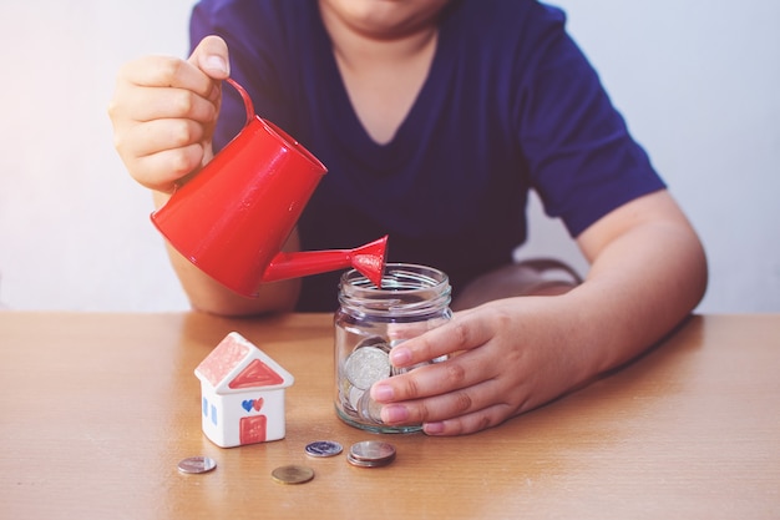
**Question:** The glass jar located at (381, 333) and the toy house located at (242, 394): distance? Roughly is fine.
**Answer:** 84 mm.

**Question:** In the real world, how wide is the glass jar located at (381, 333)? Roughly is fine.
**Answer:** 62 mm.

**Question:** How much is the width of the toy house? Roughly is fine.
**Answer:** 48 mm.

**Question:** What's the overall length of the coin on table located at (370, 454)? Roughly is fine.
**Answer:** 24 mm.

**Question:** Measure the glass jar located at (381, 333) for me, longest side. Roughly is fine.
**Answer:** 91 mm.

